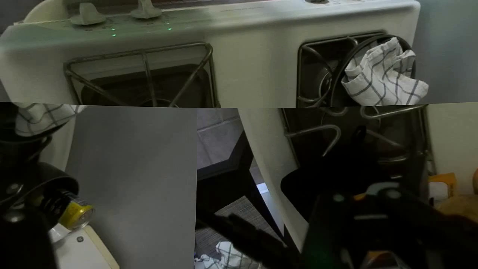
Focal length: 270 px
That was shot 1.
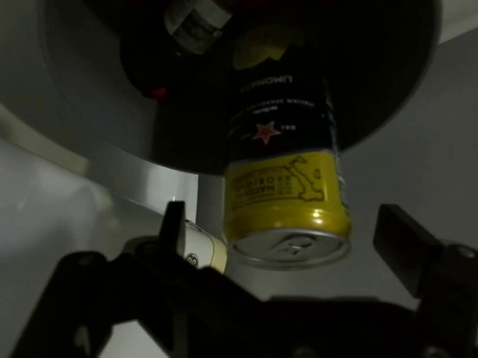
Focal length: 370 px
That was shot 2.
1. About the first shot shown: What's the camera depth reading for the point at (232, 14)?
18.9 inches.
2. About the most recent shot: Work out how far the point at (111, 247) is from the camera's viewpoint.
9.1 inches.
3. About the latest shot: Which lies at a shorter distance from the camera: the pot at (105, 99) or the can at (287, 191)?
The can.
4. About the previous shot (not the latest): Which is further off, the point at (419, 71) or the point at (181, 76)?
The point at (419, 71).
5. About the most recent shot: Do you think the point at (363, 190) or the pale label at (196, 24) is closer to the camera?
The pale label at (196, 24).
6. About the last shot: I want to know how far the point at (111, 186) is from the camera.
11.7 inches.
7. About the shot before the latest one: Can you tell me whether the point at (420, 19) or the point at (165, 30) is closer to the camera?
The point at (165, 30).
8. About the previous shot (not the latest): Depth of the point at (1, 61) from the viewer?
13.8 inches.
